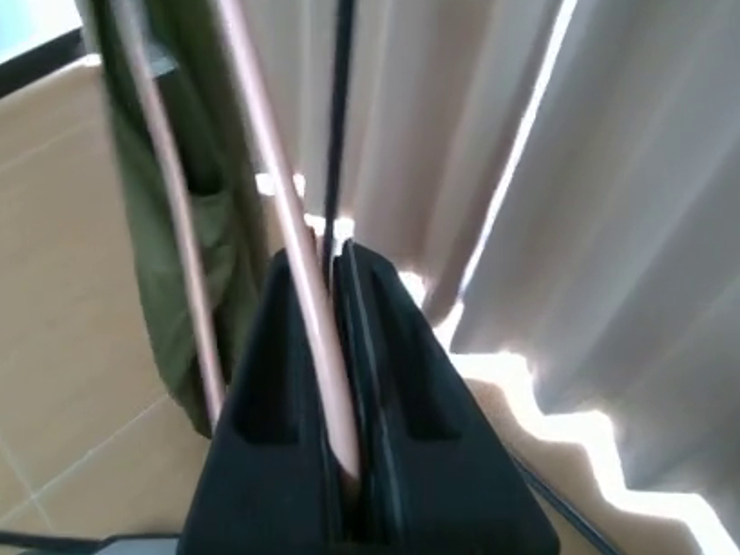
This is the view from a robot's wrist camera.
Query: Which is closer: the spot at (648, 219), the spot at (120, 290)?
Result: the spot at (648, 219)
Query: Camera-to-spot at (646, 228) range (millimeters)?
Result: 731 mm
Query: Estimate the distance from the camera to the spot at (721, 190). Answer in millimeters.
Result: 638 mm
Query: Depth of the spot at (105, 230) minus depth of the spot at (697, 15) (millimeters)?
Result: 751 mm
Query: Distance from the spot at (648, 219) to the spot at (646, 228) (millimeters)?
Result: 14 mm
